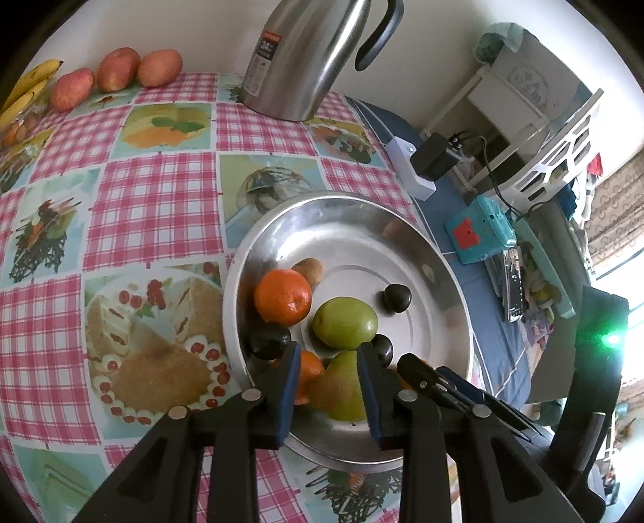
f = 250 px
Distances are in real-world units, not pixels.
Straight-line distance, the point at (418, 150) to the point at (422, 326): 25.3 centimeters.
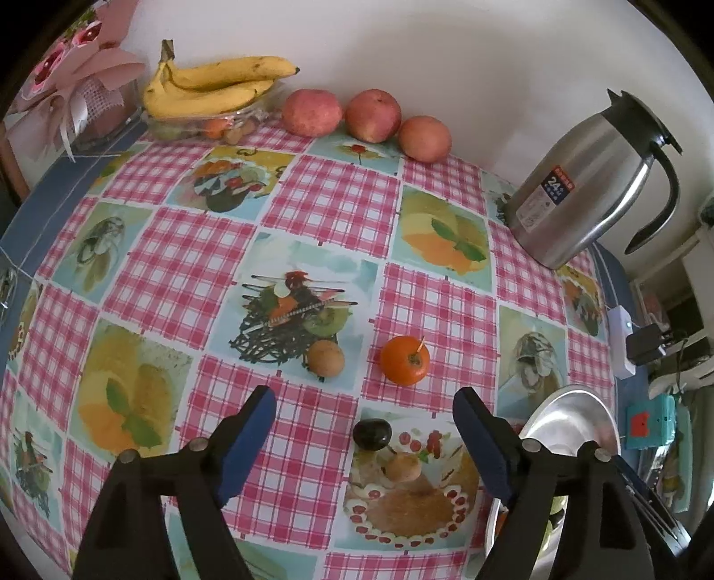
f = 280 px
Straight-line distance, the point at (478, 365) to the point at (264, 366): 18.0 centimeters.
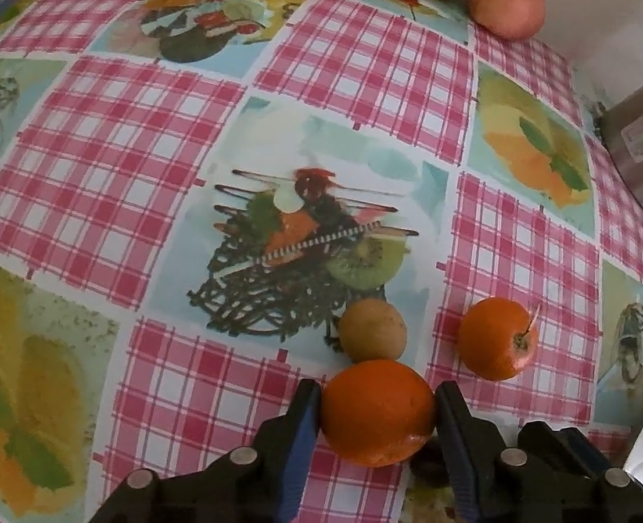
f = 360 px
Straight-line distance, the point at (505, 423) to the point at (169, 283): 16.5 centimeters.
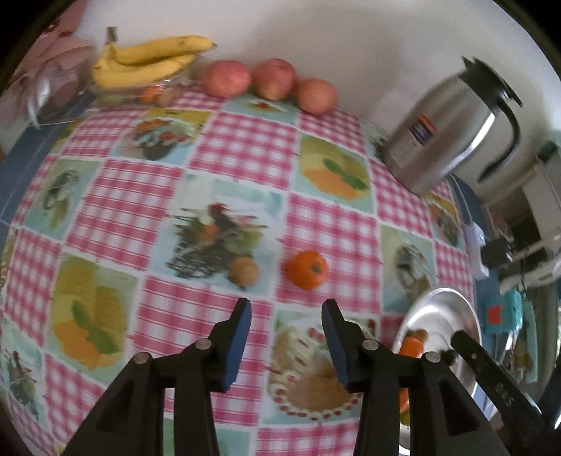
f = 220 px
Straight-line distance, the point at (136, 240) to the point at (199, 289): 8.3 centimeters.
